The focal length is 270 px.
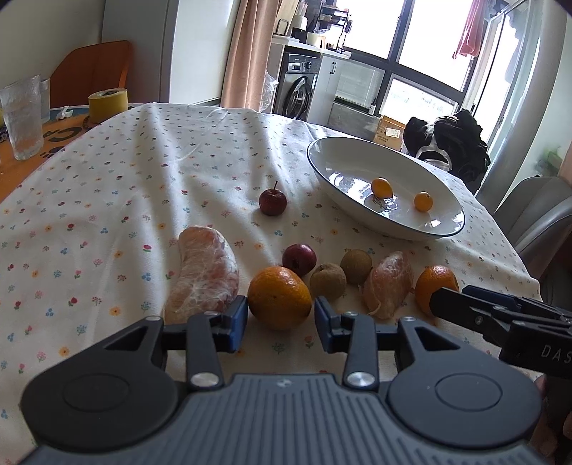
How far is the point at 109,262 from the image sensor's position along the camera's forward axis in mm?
169

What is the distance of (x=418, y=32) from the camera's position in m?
1.722

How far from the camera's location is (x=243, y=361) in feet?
0.467

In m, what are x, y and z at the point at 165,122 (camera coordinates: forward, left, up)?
(0.383, 0.196, 0.195)

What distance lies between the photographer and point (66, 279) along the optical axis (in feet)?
0.483

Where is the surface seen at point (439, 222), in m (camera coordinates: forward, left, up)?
(0.282, -0.190, 0.019)

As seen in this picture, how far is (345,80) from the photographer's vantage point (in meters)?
2.413

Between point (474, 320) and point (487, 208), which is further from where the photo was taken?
point (487, 208)

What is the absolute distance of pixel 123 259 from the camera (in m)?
0.174

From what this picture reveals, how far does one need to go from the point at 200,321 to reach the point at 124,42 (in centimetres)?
116.8

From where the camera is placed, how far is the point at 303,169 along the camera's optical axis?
331mm

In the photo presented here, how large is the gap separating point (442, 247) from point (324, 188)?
0.510 feet

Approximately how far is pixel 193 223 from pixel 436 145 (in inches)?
46.51

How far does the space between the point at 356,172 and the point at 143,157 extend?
0.275 m

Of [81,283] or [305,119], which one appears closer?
[81,283]

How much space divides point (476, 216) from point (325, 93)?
2.282 m

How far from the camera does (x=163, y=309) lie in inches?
5.96

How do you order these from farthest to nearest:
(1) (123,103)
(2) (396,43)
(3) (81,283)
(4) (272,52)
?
(2) (396,43)
(4) (272,52)
(1) (123,103)
(3) (81,283)

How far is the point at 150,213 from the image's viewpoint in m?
0.214

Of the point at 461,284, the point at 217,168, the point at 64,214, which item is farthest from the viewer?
the point at 217,168

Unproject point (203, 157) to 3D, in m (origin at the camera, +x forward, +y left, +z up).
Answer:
(0.308, 0.097, 0.100)

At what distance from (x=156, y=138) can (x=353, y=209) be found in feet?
0.871

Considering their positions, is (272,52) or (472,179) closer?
(472,179)
